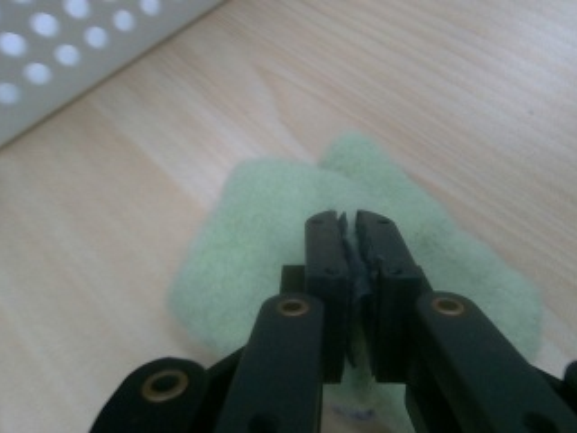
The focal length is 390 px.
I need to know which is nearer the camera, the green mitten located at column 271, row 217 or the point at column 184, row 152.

green mitten located at column 271, row 217

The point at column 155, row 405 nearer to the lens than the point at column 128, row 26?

yes

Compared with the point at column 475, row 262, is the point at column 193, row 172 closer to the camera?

no

